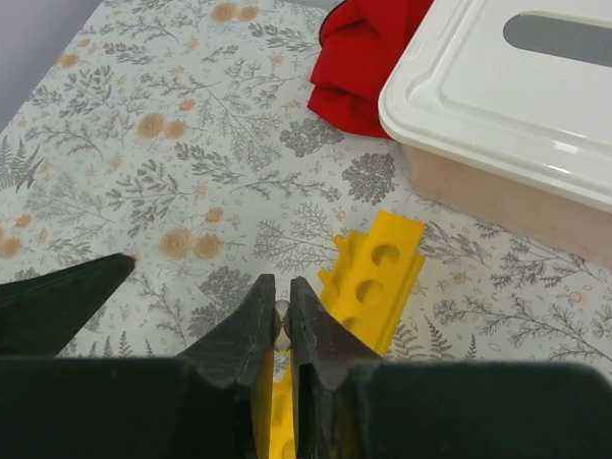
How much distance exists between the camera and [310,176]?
0.49 m

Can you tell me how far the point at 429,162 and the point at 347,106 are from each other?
0.15 metres

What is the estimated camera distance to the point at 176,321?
461mm

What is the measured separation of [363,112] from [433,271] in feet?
0.61

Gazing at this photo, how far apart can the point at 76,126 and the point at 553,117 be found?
583 millimetres

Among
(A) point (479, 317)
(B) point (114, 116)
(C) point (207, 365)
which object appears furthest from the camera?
(B) point (114, 116)

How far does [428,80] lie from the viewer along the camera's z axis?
0.33 metres

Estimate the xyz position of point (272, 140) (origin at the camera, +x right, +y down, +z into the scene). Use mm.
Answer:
(-41, -105, 524)

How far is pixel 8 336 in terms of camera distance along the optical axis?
19.6 centimetres

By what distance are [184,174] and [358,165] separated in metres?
0.21

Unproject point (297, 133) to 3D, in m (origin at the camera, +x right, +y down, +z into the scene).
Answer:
(-0.010, -0.113, 0.520)

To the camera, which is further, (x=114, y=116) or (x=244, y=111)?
(x=114, y=116)

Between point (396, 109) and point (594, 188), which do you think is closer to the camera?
point (594, 188)

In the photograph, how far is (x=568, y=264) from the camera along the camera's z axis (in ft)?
1.33

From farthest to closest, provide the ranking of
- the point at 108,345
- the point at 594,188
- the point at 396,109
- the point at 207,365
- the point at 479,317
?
the point at 108,345 > the point at 479,317 > the point at 396,109 > the point at 594,188 > the point at 207,365

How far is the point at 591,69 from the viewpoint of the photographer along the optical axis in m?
0.30

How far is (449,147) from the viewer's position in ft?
1.01

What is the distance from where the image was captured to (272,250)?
1.539 ft

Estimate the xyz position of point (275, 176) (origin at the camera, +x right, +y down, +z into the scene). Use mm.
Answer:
(-36, -60, 503)

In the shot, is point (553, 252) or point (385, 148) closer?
point (553, 252)

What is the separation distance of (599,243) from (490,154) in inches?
5.32

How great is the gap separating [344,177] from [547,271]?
0.21 m

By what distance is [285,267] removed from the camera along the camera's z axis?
18.06 inches
